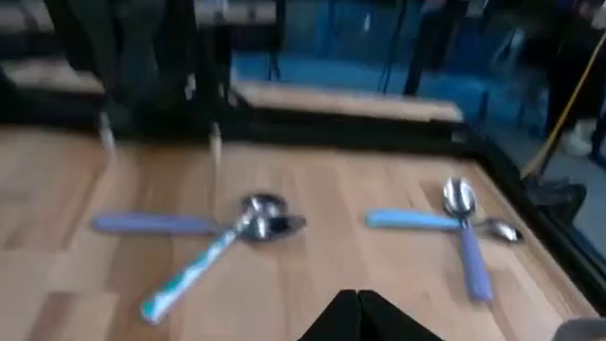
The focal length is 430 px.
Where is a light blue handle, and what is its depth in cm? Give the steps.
Position in the image: (383, 218)
Opposite edges: (365, 218), (458, 220)
Size in pixels = √((458 − 365)² + (220 − 218)²) = 93 px
Actual size ≈ 9.1 cm
Depth = focal length × actual size ÷ size in pixels = 430 × 9.1 ÷ 93 = 42.1 cm
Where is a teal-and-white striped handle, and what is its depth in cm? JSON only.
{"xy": [159, 304], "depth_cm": 28.1}
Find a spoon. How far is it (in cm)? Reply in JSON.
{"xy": [459, 194], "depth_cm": 43.2}
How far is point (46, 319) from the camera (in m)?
0.262
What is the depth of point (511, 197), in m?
0.459
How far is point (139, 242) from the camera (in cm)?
32.8
